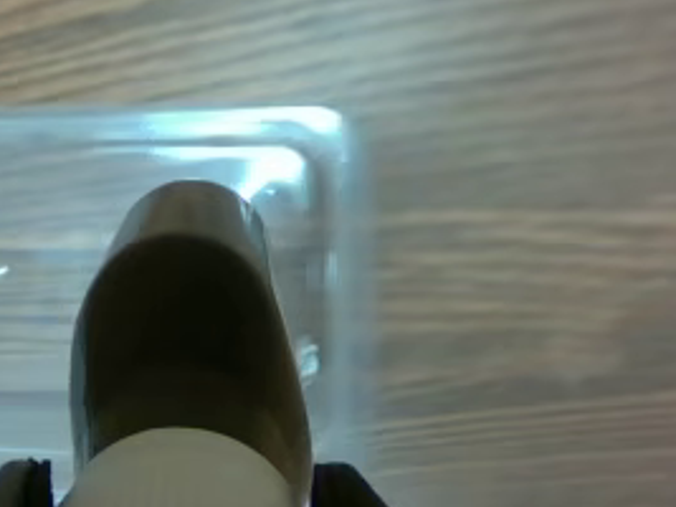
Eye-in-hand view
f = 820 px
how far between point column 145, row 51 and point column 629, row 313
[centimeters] 23.3 cm
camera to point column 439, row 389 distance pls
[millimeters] 371 mm
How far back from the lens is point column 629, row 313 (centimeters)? 37.2 cm
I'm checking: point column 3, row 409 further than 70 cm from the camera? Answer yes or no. No
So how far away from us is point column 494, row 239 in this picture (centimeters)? 36.7 cm
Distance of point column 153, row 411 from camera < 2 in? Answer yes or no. No
